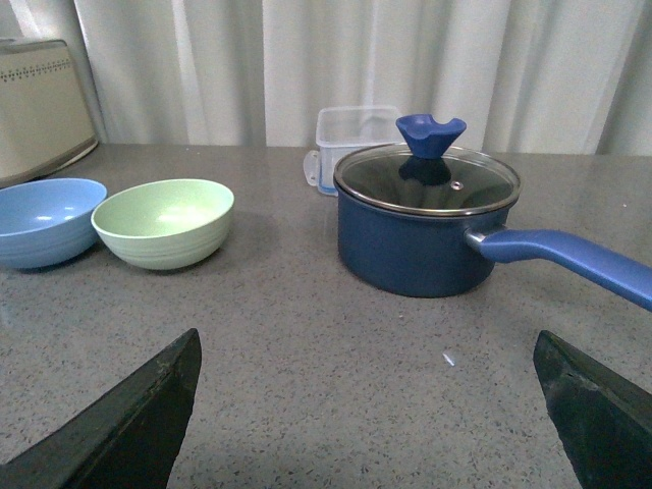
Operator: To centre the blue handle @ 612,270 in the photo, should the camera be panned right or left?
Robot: Right
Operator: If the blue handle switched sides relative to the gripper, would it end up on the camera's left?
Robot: Yes
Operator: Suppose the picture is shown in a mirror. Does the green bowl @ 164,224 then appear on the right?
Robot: Yes
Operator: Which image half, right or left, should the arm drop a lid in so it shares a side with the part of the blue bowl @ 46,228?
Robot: Left
